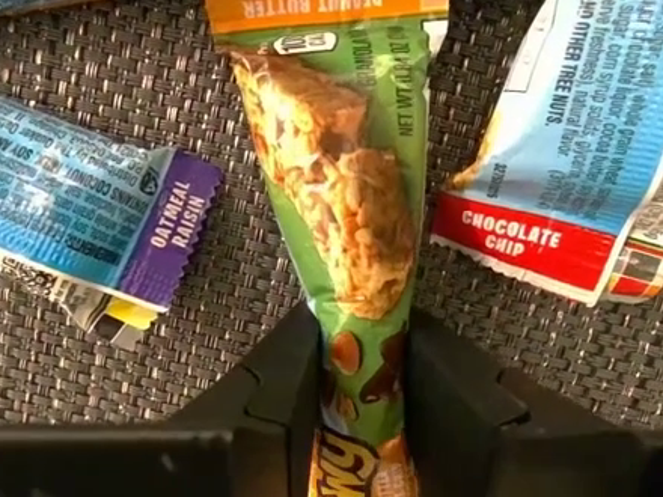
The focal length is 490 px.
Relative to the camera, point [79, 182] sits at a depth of 0.09 metres.
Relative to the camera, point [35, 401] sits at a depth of 0.11 metres.
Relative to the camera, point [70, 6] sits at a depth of 0.09 metres.
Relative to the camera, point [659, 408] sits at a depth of 0.12 metres.
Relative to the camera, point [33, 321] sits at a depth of 0.11 metres.
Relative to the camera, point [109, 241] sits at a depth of 0.09 metres.
